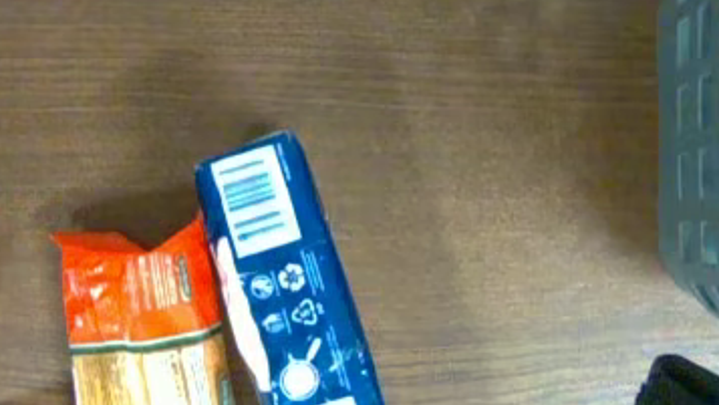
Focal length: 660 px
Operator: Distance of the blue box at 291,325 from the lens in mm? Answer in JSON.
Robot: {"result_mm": 301}
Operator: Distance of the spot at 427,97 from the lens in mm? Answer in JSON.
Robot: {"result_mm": 389}
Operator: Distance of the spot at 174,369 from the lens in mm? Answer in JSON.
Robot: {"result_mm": 328}
